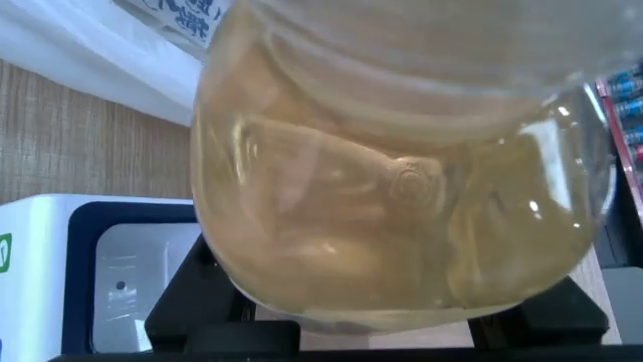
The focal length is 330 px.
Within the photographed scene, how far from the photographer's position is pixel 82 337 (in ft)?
0.587

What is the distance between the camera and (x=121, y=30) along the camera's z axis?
0.196 m

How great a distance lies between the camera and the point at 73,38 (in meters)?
0.189

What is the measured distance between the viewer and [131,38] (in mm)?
201

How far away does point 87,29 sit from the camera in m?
0.186

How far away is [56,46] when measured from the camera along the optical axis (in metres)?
0.192

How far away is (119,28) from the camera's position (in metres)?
0.194

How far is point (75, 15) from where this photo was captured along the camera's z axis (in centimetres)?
18.0
